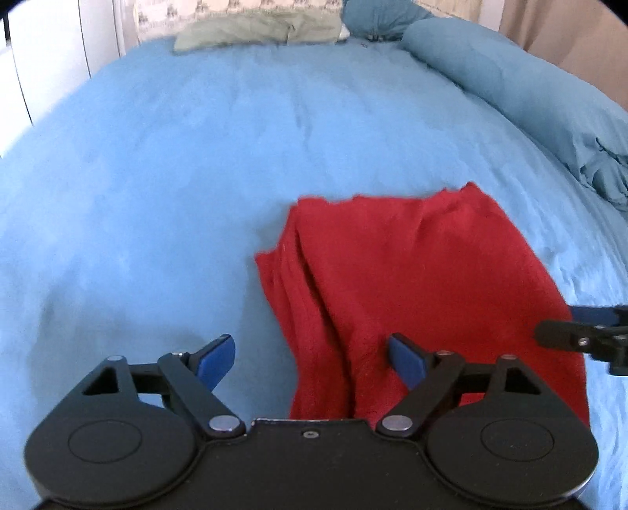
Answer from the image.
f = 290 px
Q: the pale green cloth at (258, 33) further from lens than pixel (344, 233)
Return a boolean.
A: true
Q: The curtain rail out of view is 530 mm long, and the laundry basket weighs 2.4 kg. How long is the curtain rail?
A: 530 mm
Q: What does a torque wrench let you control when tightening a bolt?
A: How much torque is applied
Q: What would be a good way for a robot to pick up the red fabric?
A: Pinch a raised fold or edge of it and lift slowly, so the sheet underneath isn't grabbed too.
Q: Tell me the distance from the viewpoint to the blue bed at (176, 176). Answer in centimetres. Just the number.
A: 26.1
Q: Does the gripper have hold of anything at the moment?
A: I can't see a clear grip on anything, though one blue-padded fingertip is right up against or in front of the red cloth.
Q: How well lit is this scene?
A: Bright, soft and fairly even light
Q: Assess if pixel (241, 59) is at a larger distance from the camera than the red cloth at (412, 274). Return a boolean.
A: true
